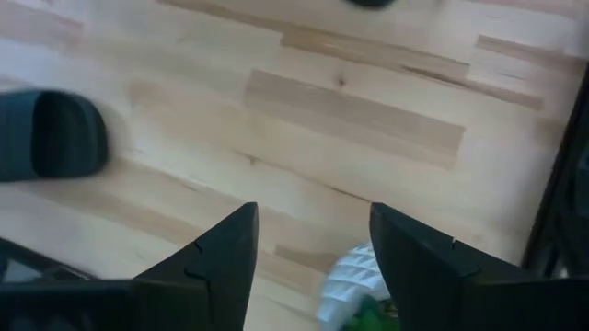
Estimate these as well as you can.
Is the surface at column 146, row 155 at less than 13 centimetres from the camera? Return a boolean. False
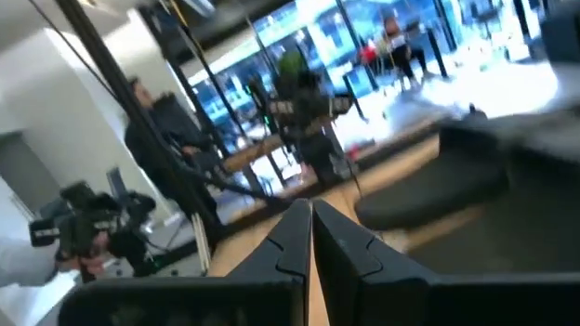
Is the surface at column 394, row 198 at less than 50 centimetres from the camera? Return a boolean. True
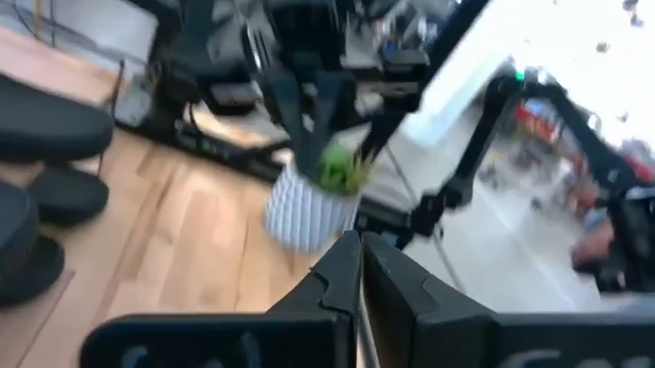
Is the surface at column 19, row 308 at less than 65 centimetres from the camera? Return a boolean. True
